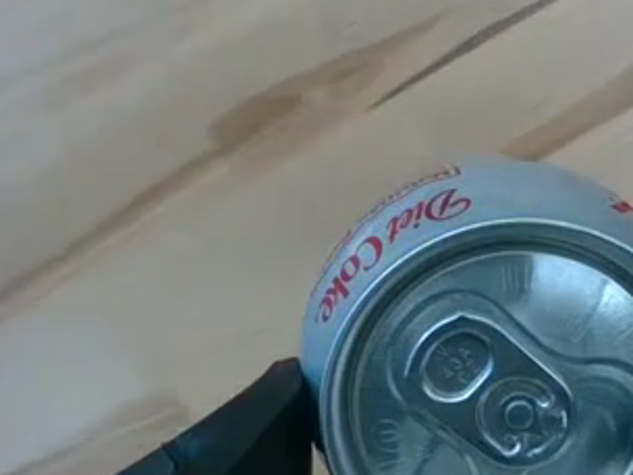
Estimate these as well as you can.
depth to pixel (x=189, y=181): 24.4 centimeters
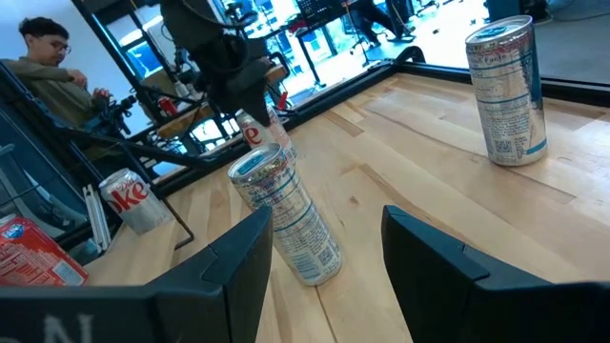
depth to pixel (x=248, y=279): 7.4 centimeters
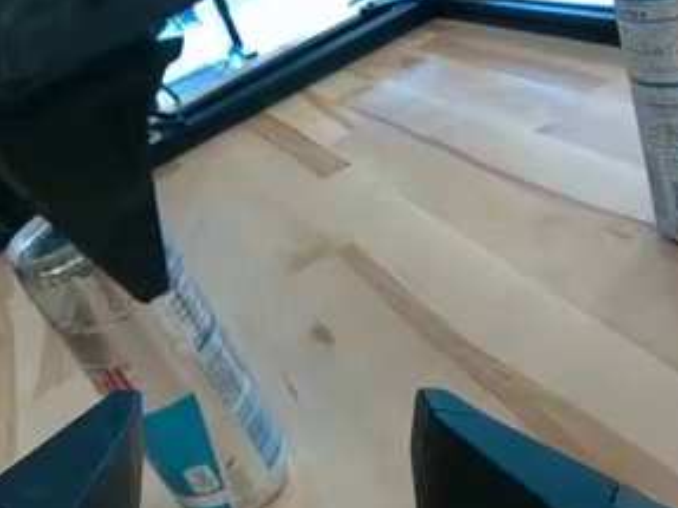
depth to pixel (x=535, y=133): 49.3 centimeters
